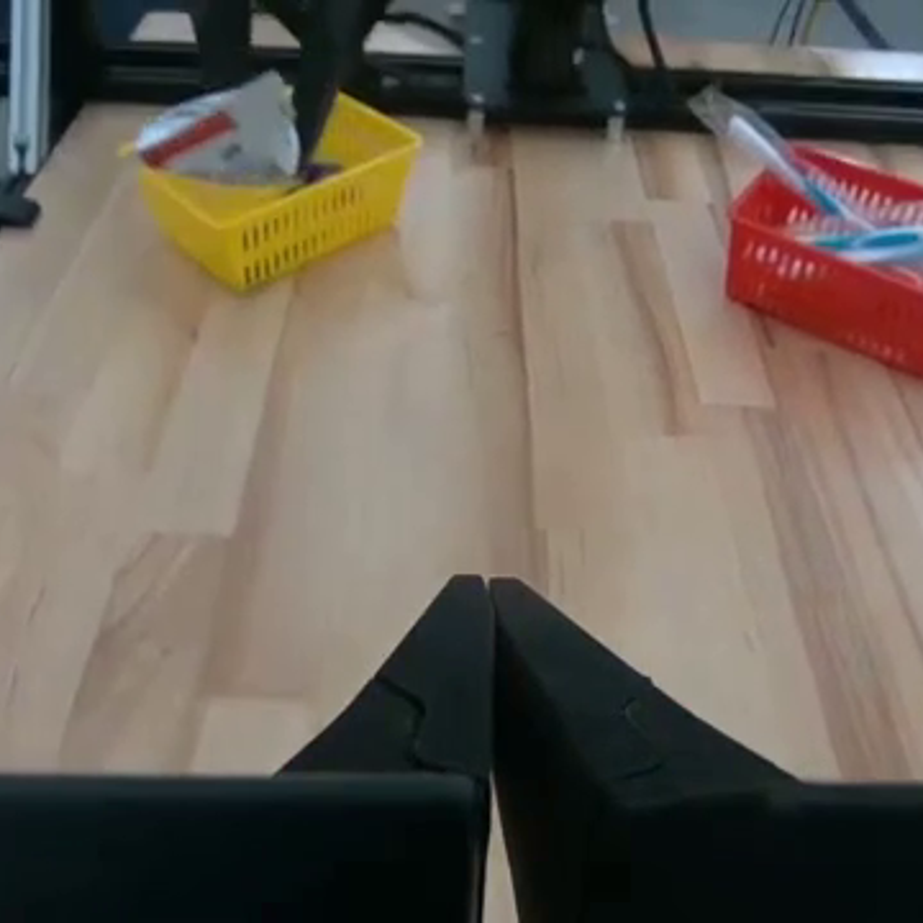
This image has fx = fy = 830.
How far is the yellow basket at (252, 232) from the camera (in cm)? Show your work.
Physical span ≈ 15.8 cm
Edges: (169, 237), (418, 148)
Span in the image = sqrt((418 - 169)^2 + (237 - 148)^2) = 264 px
Distance from the camera = focal length * physical span / span in the image = 830 * 15.8 / 264 = 49.7 cm
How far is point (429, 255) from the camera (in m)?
0.53
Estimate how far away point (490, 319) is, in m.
0.48
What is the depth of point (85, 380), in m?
0.44
